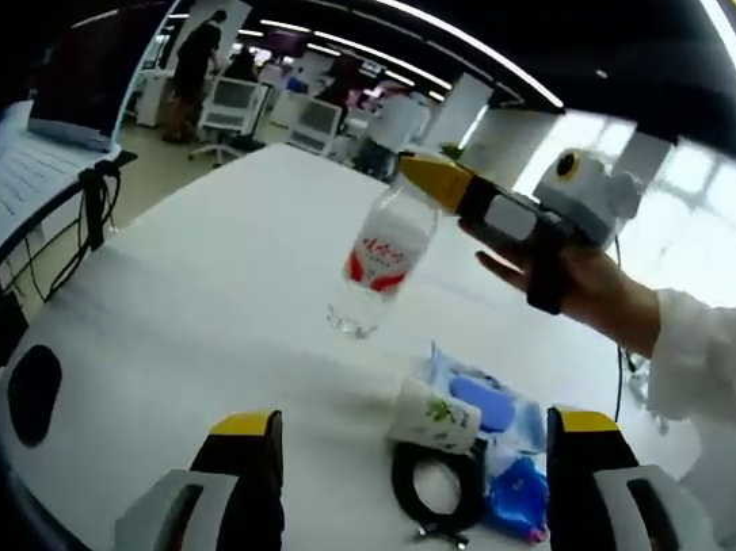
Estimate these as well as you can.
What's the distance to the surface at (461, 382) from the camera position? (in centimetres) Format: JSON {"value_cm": 35.5}
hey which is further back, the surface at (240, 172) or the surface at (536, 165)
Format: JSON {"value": "surface at (536, 165)"}
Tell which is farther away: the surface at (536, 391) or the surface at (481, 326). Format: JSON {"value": "surface at (481, 326)"}
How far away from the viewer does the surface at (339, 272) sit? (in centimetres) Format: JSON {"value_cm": 47.2}
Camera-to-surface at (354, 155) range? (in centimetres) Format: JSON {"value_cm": 289.7}
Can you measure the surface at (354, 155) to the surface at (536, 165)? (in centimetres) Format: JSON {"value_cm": 283.3}
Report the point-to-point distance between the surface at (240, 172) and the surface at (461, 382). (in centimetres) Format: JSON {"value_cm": 66.0}
